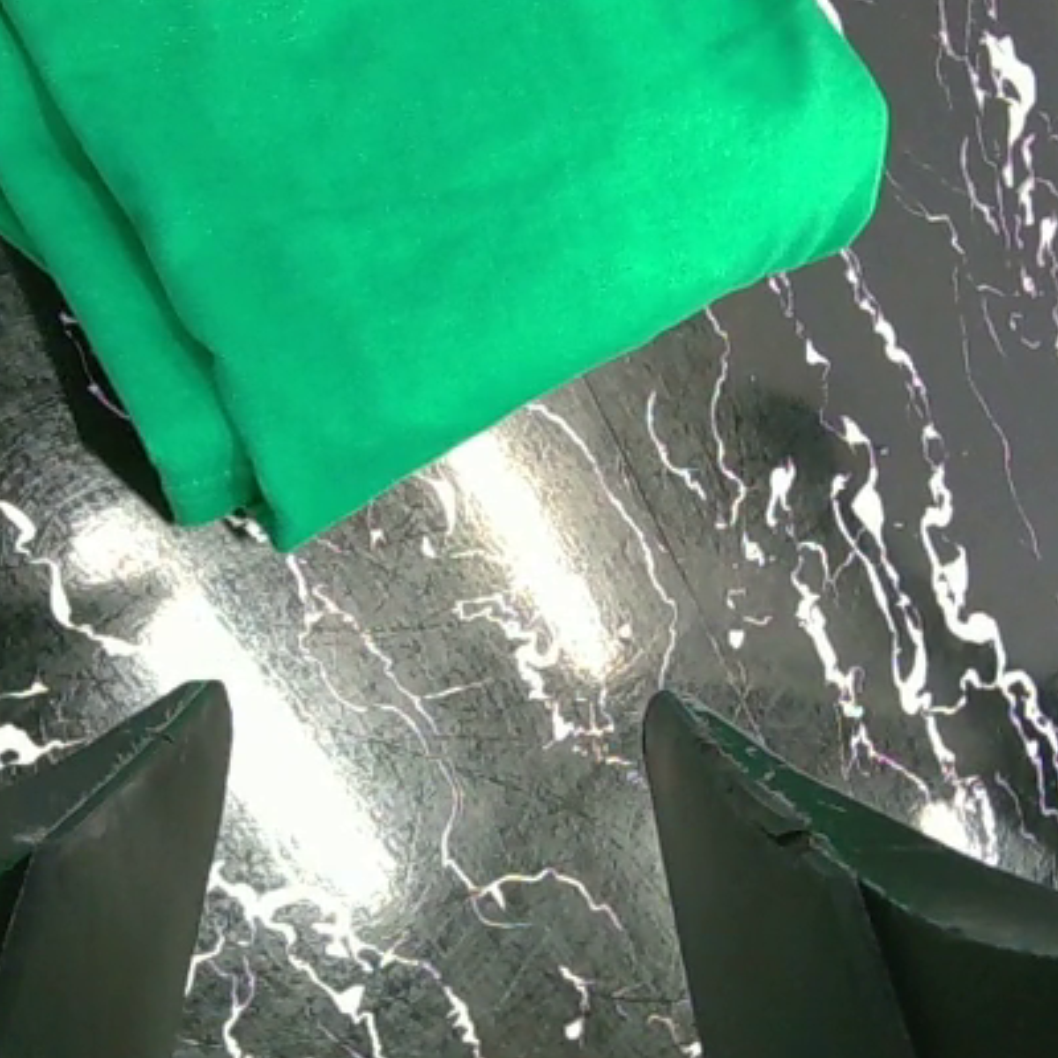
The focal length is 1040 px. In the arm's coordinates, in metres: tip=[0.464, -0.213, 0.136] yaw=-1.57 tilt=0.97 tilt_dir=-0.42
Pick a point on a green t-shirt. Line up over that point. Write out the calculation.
Green t-shirt: at (395, 204)
Going straight down, the gripper lands at: (187, 654)
Gap right in the image ≈ 0.031 m
Gap up in the image ≈ 0.102 m
Image right, in the arm's axes = (cos(yaw), sin(yaw)) = (cos(-1.57), sin(-1.57)) = (0.001, -1.000)
Image up, in the arm's axes = (-sin(yaw), cos(yaw)) = (1.000, 0.001)
Move = gap right × image right + gap up × image up = 0.031 × (0.001, -1.000) + 0.102 × (1.000, 0.001) = (0.102, -0.031) m
Goal = tip + move = (0.464, -0.213) + (0.102, -0.031) = (0.566, -0.244) m
Distance to move = √(0.102² + (-0.031)²) = 0.107 m
Already lined up (within 0.02 m)? 0.107 ≥ 0.02, so no
